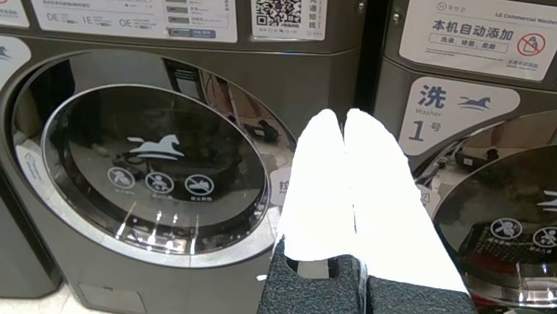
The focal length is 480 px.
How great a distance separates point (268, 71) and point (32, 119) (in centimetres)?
42.7

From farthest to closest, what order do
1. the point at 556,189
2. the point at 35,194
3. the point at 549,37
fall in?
1. the point at 35,194
2. the point at 556,189
3. the point at 549,37

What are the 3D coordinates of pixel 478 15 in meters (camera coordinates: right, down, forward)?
(0.244, -0.173, 0.571)

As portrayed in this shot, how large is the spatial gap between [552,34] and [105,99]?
65.4cm

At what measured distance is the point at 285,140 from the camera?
2.619ft

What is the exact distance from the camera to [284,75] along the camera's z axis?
0.708 m

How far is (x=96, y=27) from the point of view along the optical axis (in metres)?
0.674

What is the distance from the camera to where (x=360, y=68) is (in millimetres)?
756

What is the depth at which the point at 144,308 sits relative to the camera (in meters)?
1.257

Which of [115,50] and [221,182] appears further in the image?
[221,182]

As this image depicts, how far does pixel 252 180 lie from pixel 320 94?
0.768ft

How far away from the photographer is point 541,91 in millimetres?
623

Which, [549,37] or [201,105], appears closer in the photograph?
[549,37]

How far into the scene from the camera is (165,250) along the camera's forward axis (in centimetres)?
104.2

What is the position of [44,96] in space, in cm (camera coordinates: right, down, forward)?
(-37.7, -9.8, 79.2)

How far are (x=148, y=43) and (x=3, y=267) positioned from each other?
85.7 centimetres

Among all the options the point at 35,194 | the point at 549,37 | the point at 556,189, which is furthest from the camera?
the point at 35,194

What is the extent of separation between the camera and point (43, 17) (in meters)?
0.674

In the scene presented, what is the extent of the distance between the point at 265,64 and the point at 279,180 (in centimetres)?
23.6

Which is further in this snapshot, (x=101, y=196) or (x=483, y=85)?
(x=101, y=196)

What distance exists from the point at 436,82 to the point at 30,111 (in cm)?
65.3

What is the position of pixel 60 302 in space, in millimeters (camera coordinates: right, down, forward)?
(-589, 393, 1339)

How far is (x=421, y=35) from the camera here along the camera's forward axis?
61.2 cm
